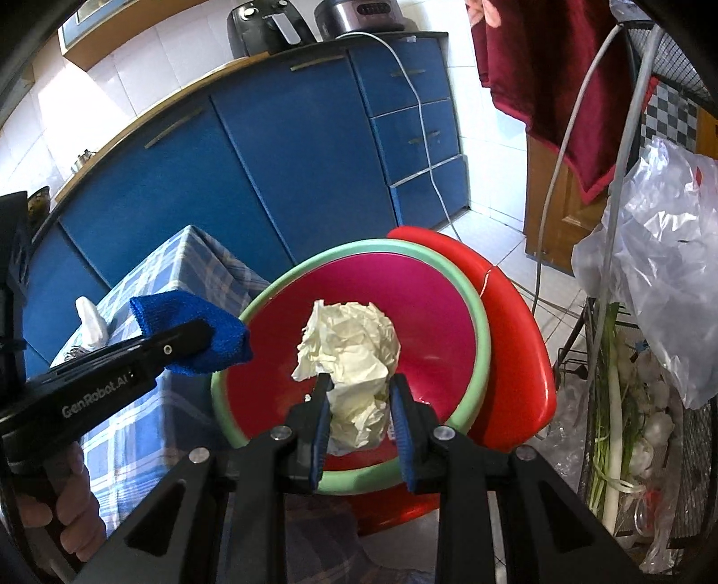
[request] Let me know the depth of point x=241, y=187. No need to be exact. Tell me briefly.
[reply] The camera's distance to point x=241, y=187 comes out to 0.57 metres.
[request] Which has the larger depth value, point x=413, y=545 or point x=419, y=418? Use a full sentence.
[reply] Of point x=413, y=545 and point x=419, y=418, the more remote from the camera is point x=413, y=545.
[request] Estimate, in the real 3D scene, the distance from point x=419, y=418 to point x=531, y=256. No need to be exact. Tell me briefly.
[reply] Going straight from point x=419, y=418 to point x=531, y=256 covers 0.98 metres.
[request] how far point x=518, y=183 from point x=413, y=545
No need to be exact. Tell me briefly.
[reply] The distance separating point x=518, y=183 and point x=413, y=545 is roughly 1.13 metres.
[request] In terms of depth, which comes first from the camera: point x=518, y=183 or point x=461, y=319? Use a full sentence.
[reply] From the camera's viewpoint, the closer of point x=518, y=183 and point x=461, y=319 is point x=461, y=319.
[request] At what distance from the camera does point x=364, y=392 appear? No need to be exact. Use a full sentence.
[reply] Relative to the camera, point x=364, y=392 sits at a depth of 0.11 metres.
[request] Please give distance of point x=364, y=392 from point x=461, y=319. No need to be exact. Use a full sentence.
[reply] Measured in 3D, the distance from point x=364, y=392 to point x=461, y=319 is 0.16 metres.
